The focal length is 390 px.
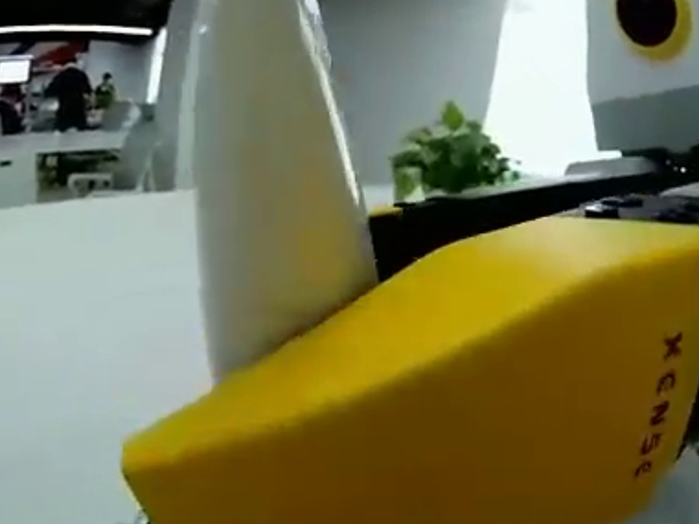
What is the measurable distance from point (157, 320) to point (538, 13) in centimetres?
274.9

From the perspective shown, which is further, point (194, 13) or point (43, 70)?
point (43, 70)

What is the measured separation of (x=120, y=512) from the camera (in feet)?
0.71

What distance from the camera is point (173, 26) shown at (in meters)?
2.50

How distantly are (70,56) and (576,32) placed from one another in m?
5.70

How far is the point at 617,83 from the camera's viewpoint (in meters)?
0.09

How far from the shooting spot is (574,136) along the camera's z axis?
2.02 meters

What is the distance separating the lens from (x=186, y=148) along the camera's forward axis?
8.562 ft

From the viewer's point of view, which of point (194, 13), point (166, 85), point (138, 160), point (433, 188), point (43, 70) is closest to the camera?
point (433, 188)

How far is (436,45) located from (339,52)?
96.3 centimetres

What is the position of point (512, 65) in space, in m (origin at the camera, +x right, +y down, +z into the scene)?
(1.086, -1.294, 2.189)

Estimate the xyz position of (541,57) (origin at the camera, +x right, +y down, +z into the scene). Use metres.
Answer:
(1.251, -1.308, 2.050)

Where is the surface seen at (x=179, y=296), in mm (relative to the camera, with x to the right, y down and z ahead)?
(-254, 53, 545)

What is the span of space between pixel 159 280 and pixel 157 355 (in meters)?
0.20

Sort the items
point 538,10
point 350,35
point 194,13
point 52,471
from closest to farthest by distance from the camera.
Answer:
point 52,471
point 538,10
point 194,13
point 350,35

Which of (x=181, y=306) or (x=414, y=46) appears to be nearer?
(x=181, y=306)

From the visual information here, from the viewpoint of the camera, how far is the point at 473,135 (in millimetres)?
1025

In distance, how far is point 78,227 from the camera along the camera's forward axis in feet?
2.37

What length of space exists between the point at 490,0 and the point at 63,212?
2803mm

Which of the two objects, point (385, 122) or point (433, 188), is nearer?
point (433, 188)

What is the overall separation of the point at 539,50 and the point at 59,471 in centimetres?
281.0

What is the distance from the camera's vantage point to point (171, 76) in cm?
253.6

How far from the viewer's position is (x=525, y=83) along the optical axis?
2162mm
